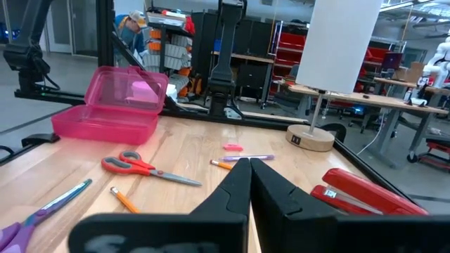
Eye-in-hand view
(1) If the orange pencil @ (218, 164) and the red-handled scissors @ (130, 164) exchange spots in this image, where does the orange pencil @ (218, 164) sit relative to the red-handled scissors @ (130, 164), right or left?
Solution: left
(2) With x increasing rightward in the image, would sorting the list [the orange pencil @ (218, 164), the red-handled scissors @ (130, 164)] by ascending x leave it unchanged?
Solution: no
